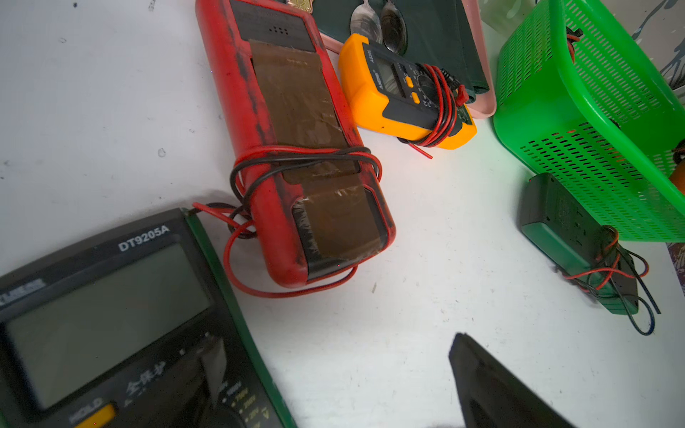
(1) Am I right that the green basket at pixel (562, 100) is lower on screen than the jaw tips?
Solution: No.
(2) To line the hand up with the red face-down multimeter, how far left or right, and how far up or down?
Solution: Left 1.1 cm, then up 2.6 cm.
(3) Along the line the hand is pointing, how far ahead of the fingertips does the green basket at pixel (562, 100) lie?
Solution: 19.7 cm.
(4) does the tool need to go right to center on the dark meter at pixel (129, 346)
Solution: No.
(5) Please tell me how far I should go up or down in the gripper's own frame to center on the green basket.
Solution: Up 7.1 cm.
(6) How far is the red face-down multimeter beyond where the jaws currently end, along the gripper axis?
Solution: 5.7 cm.
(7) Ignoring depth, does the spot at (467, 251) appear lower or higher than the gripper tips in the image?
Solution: Higher.
